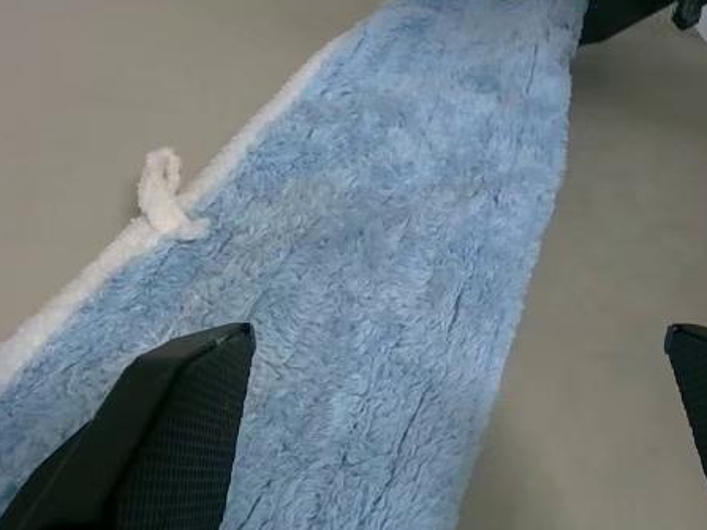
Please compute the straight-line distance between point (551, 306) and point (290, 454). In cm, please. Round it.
9 centimetres
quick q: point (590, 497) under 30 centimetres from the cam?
yes
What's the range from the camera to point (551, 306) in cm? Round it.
18 centimetres
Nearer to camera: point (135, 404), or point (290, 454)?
point (135, 404)
